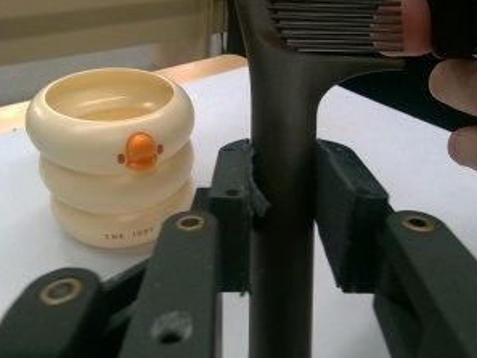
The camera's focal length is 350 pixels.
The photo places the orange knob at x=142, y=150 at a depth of 0.195 m.
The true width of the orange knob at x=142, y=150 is 0.017 m.
